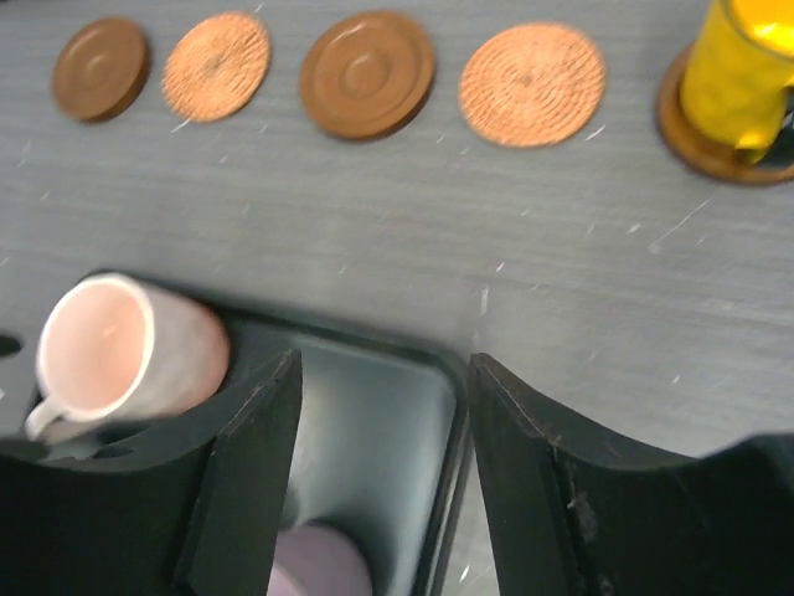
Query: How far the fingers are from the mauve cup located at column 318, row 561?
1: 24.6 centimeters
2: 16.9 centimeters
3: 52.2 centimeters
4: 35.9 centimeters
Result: 2
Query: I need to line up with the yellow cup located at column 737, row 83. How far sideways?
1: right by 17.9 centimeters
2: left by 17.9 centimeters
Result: 1
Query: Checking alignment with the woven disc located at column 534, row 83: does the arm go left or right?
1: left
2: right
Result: 2
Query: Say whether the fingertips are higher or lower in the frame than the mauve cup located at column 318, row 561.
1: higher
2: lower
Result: 1
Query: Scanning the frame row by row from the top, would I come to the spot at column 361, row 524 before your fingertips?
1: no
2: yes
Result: 1
